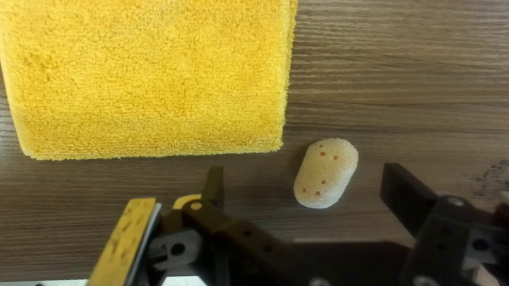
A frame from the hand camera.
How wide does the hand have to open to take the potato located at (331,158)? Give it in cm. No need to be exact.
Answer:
approximately 4 cm
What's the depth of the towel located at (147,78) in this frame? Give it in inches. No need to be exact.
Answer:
approximately 8 in
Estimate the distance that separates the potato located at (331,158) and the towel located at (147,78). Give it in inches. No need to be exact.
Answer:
approximately 6 in
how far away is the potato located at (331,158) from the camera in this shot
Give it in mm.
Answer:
approximately 225 mm
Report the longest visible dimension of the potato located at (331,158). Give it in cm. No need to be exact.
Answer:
approximately 6 cm
